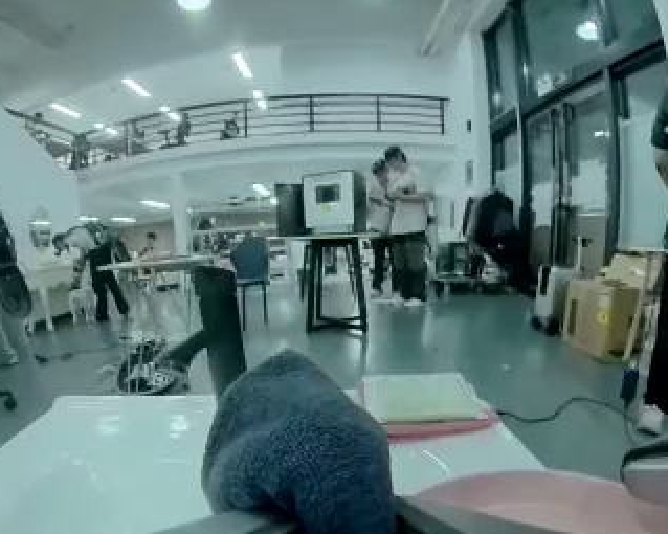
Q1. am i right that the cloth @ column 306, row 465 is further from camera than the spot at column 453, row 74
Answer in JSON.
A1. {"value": false}

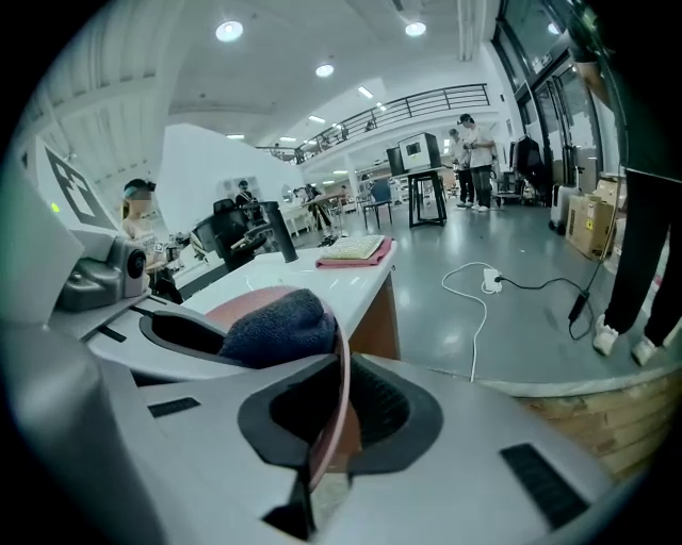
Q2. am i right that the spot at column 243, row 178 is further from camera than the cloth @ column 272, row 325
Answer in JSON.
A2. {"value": true}

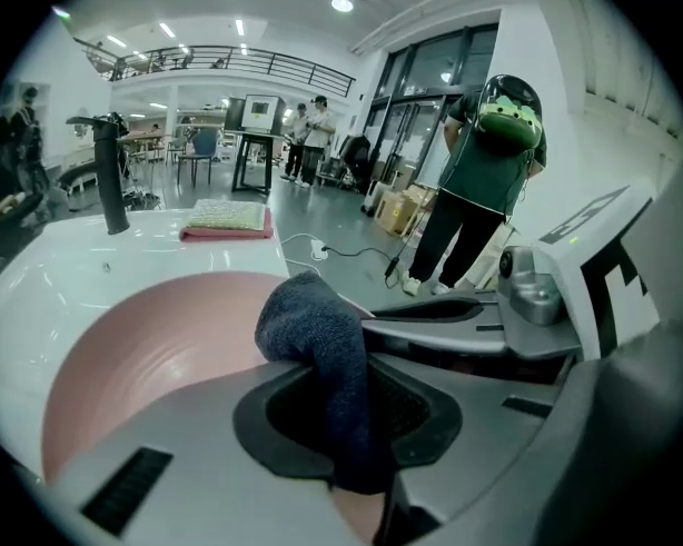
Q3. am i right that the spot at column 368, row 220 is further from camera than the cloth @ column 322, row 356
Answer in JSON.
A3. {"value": true}

